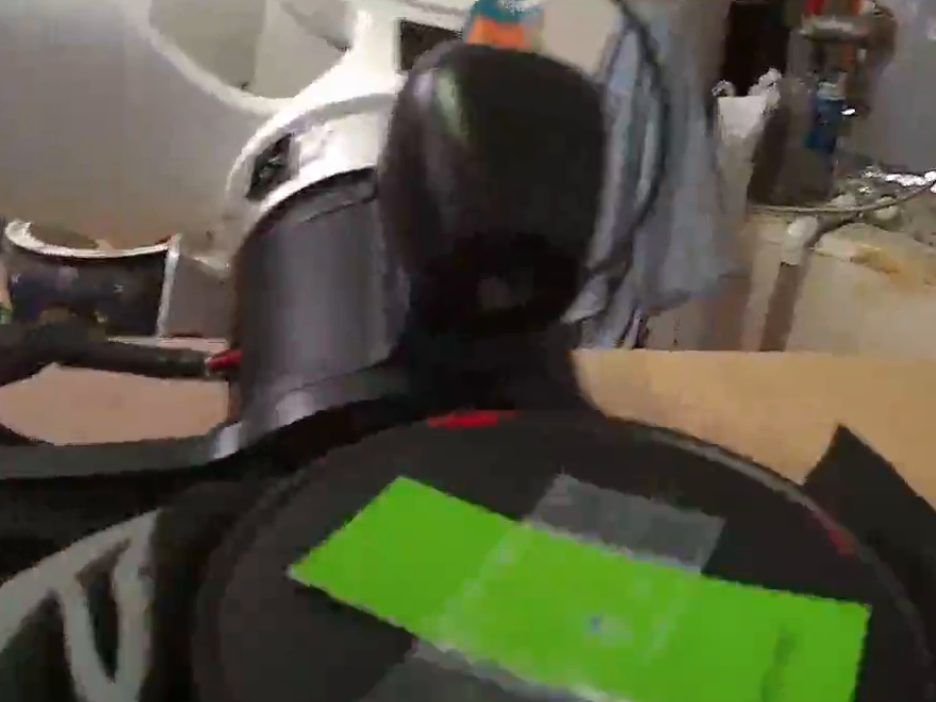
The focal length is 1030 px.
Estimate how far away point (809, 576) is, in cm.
9.7
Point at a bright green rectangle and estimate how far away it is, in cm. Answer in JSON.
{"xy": [634, 634], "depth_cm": 8.8}
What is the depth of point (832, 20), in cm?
151.2
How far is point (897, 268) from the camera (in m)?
1.35
